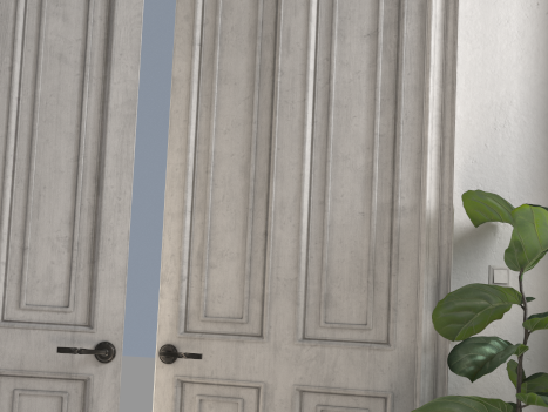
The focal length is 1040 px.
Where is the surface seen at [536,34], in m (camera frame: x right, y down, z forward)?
(0.98, -0.64, 4.06)

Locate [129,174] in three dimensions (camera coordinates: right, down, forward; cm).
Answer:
(-54, -12, 386)

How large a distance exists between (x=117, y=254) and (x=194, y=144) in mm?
671

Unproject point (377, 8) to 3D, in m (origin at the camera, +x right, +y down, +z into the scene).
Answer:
(0.40, -0.76, 4.12)

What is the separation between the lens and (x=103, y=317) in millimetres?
3784

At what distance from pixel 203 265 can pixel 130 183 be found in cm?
52

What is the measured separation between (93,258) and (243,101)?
922 millimetres

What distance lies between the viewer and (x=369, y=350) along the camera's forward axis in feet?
12.9

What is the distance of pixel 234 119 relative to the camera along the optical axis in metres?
4.24

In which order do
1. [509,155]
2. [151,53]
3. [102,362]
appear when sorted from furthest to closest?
1. [151,53]
2. [509,155]
3. [102,362]

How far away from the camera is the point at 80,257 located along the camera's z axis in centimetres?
382

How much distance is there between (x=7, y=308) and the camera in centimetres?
377

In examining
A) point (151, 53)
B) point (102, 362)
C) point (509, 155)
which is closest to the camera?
point (102, 362)

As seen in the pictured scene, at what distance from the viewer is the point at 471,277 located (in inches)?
154

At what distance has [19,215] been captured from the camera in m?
3.82

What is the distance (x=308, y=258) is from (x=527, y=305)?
82 cm

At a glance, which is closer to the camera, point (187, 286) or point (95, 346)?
point (95, 346)

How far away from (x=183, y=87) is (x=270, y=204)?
0.63 metres

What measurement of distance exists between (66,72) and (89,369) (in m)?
1.12

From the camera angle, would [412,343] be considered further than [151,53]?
No

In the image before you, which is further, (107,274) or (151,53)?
(151,53)

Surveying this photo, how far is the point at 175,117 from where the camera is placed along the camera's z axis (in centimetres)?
429

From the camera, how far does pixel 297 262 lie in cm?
406
